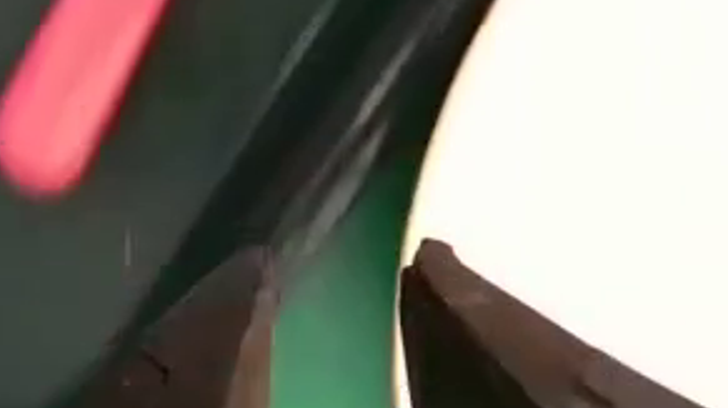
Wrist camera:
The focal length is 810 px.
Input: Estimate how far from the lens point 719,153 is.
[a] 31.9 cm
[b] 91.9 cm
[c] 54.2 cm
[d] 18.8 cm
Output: d
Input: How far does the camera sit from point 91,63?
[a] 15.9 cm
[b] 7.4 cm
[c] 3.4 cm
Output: a
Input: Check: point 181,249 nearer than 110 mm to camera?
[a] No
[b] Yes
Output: a
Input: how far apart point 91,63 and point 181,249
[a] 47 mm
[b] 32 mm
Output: a
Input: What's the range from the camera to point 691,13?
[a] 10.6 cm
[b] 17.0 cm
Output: b
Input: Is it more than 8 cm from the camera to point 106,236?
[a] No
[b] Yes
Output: b
